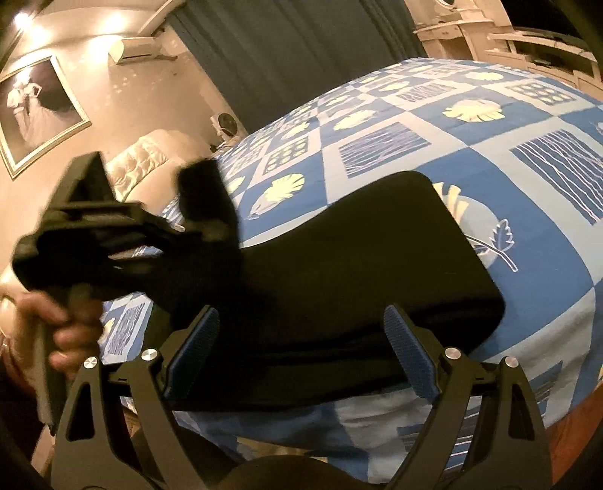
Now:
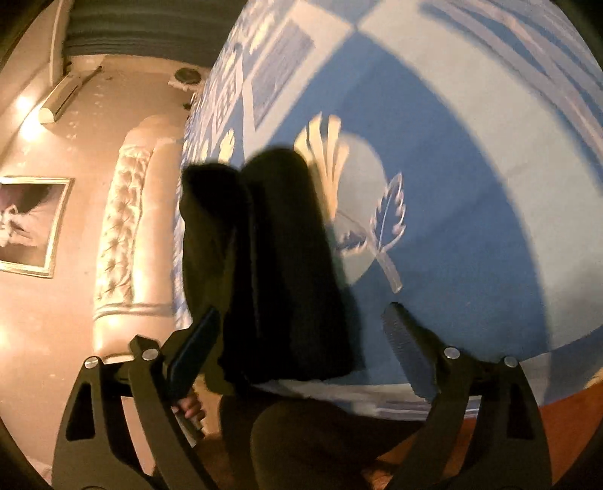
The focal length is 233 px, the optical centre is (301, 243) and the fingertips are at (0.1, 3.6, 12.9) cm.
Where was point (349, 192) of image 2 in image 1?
[467, 225]
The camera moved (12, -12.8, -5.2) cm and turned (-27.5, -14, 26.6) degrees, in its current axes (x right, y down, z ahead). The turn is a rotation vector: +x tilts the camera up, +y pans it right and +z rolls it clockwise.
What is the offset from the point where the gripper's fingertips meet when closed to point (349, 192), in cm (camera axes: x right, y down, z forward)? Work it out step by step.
Match in image 1: (467, 225)
Lens distortion: too large to triangulate
Estimated depth ≈ 14.4 cm
Right of the camera ≈ 3.1 cm
Down from the camera ≈ -3.3 cm
From the fingertips = (right, down, depth) - fingertips = (3.1, -3.3, 14.4) - (0.1, 3.6, 12.9) = (3.0, -6.9, 1.5) cm
Between the fingers? no
